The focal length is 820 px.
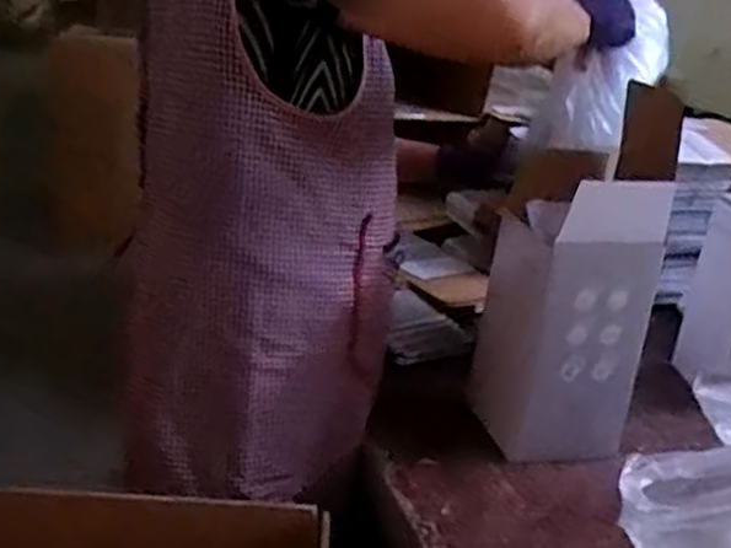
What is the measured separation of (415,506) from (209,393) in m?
0.23

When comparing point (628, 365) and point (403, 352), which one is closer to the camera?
point (628, 365)

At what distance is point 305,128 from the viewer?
31.30 inches

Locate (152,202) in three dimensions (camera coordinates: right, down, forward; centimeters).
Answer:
(-21.2, -7.2, 81.4)

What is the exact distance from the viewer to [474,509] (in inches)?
31.46

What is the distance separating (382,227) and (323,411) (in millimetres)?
203

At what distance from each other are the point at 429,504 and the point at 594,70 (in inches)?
21.69

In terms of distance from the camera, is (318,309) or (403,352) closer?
(318,309)

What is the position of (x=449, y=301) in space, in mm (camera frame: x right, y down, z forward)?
(117, 39, 1157)

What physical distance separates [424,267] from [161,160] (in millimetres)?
483

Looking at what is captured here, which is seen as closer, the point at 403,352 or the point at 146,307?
the point at 146,307

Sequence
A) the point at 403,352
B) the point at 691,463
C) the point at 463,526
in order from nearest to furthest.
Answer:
the point at 691,463 → the point at 463,526 → the point at 403,352

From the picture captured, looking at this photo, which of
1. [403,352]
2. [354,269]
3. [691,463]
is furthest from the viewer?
[403,352]

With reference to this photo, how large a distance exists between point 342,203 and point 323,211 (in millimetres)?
22

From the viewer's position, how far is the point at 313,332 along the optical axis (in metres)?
0.84

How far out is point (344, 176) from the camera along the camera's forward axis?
82.3cm

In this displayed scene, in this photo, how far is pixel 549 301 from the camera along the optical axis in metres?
0.82

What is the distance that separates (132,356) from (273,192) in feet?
0.74

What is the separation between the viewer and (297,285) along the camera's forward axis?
2.691 feet

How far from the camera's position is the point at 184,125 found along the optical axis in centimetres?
77.5

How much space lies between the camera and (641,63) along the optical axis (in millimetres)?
1007

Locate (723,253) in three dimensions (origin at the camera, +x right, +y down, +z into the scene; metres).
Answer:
(0.447, -0.025, 1.046)

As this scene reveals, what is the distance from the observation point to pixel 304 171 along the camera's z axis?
2.626 feet
